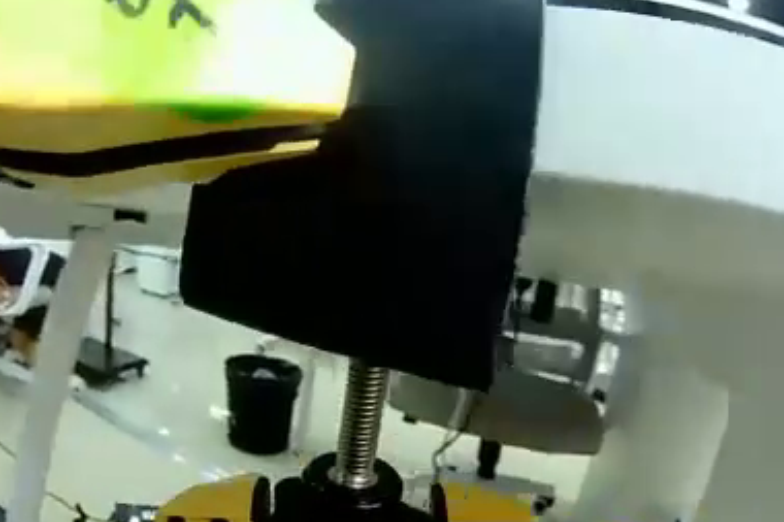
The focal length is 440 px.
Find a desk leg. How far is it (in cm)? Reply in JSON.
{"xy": [48, 395], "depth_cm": 49.7}
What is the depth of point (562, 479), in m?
1.28
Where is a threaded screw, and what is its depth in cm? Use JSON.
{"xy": [362, 395], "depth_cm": 8.7}
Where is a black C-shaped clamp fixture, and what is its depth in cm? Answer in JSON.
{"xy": [374, 164], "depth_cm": 5.3}
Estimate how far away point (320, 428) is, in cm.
160.2
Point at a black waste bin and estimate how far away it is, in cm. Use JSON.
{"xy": [258, 397], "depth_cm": 131.8}
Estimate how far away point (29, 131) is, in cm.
3.6
